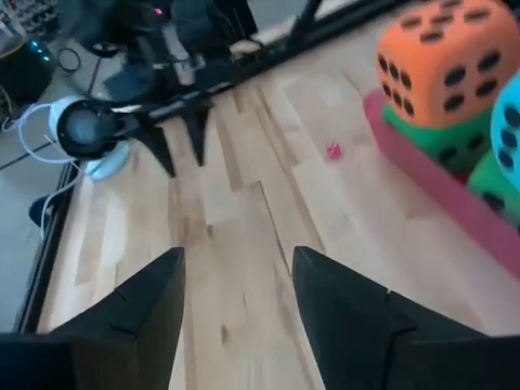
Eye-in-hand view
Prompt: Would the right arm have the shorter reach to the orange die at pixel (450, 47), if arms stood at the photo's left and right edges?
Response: yes

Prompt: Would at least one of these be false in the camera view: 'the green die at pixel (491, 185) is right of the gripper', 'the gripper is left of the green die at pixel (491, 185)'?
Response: no

